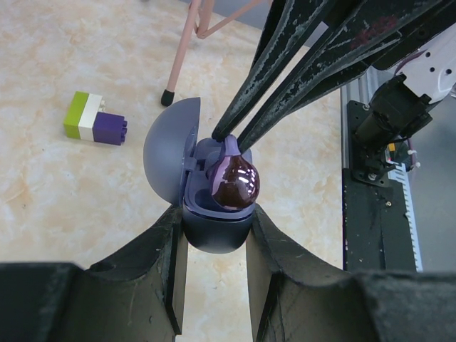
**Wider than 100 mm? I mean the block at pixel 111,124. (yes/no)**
No.

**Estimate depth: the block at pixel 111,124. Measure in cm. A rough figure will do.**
Close to 44 cm.

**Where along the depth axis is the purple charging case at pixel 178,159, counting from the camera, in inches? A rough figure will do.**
Somewhere near 4 in.

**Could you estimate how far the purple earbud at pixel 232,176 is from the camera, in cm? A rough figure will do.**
Roughly 10 cm.

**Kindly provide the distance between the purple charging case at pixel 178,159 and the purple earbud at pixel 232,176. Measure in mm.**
About 19 mm, straight-line.

